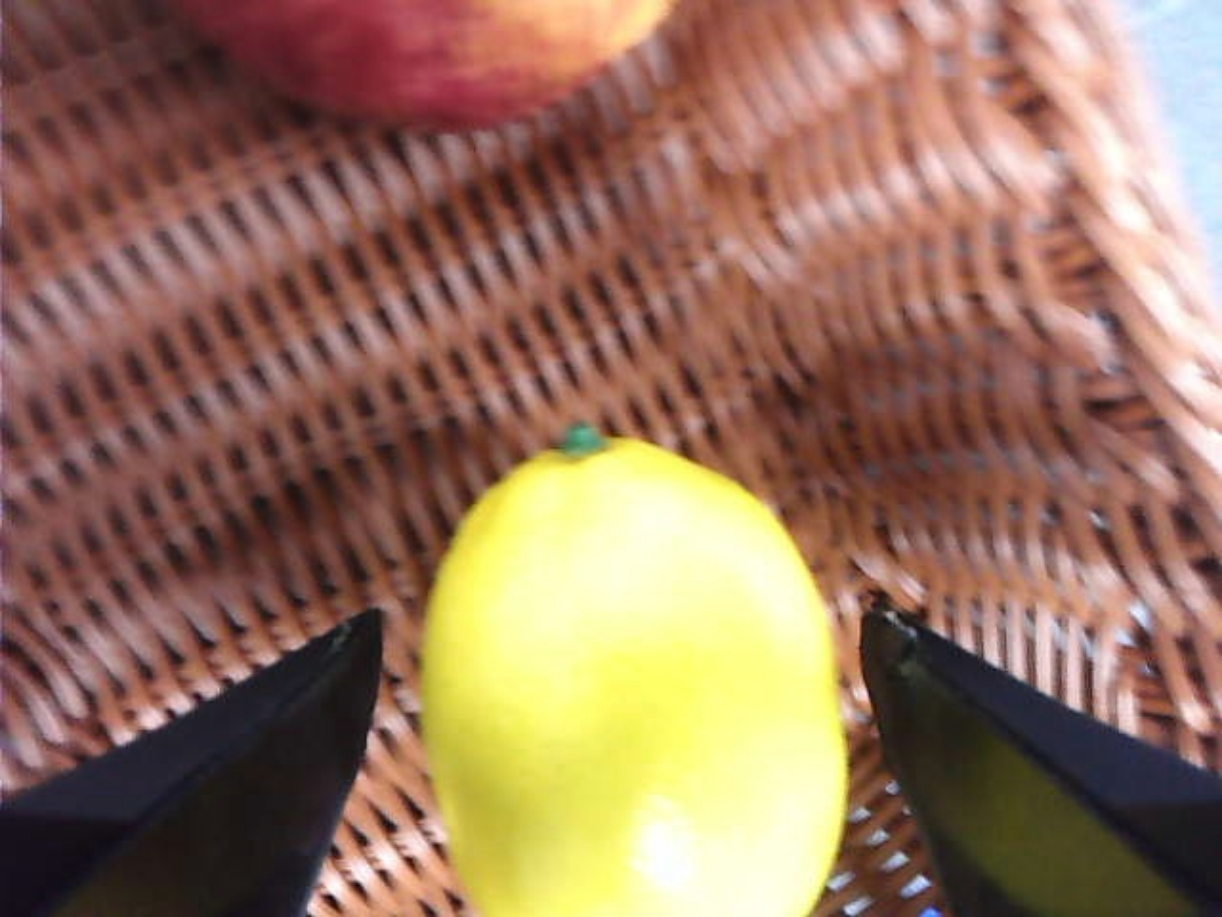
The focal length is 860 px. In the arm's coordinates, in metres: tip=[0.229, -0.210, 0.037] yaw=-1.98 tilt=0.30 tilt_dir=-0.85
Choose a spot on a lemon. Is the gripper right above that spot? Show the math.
Lemon: pixel (632, 705)
Going straight down, the gripper lands at: (624, 634)
Offset right in the image ≈ -0.004 m
Offset up in the image ≈ 0.001 m
Image right, in the arm's axes = (cos(yaw), sin(yaw)) = (cos(-1.98), sin(-1.98)) = (-0.398, -0.917)
Image up, in the arm's axes = (-sin(yaw), cos(yaw)) = (0.917, -0.398)
Move = offset right × image right + offset up × image up = -0.004 × (-0.398, -0.917) + 0.001 × (0.917, -0.398) = (0.003, 0.003) m
Target = tip + move = (0.229, -0.210) + (0.003, 0.003) = (0.232, -0.207) m
Distance to move = √(0.003² + 0.003²) = 0.004 m
Lined up (within 0.02 m)? 0.004 < 0.02, so yes
